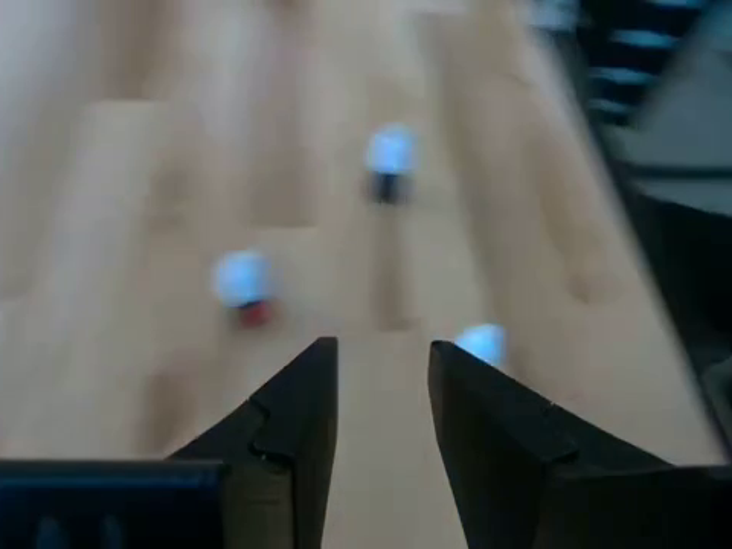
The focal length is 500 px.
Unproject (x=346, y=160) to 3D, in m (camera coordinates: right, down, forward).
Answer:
(-0.013, -0.074, 0.324)

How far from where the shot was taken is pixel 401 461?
22.0cm

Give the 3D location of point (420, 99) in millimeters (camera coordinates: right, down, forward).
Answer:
(40, -130, 368)

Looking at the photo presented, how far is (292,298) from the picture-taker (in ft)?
0.86

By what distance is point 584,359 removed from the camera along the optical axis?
258 millimetres

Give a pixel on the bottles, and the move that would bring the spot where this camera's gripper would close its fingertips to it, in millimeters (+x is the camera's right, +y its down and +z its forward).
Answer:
(243, 281), offset (-63, -17, 119)

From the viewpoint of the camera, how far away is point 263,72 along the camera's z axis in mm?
368

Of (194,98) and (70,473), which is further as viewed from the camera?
(194,98)

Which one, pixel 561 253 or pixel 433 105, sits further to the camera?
pixel 433 105

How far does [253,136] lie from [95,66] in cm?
14.0

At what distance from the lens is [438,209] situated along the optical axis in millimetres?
307

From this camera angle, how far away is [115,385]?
0.738 feet

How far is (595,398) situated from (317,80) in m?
0.28

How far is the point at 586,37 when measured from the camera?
19.56 inches

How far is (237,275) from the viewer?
0.23m

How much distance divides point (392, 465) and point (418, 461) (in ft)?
0.04

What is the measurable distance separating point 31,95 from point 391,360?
0.31 m

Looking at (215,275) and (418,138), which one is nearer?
(215,275)
